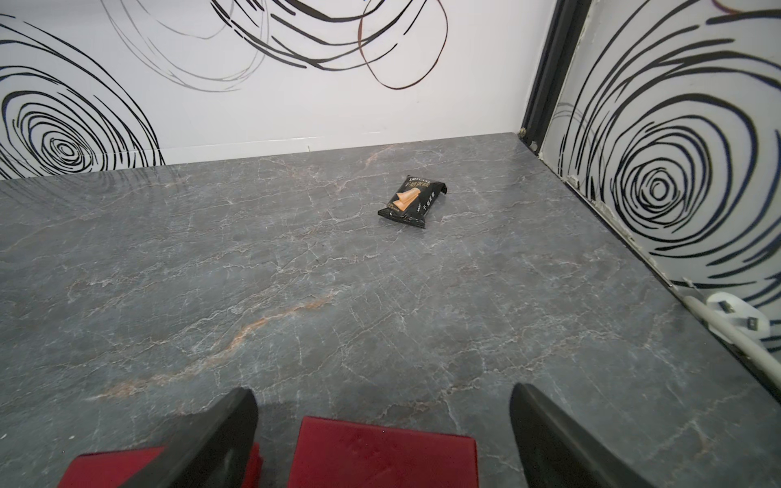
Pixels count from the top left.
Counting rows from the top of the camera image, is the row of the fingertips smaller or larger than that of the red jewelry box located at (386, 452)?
The row number is smaller for the fingertips.
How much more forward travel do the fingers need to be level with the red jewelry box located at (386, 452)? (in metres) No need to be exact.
Roughly 0.01 m ahead of the tips.
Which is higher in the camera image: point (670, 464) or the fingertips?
The fingertips are higher in the camera image.
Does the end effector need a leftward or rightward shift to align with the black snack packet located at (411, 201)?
Easy: right.
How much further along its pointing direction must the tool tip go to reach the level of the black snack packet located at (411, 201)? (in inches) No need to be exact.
Still 8 in.
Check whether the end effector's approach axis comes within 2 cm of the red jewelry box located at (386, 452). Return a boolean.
false
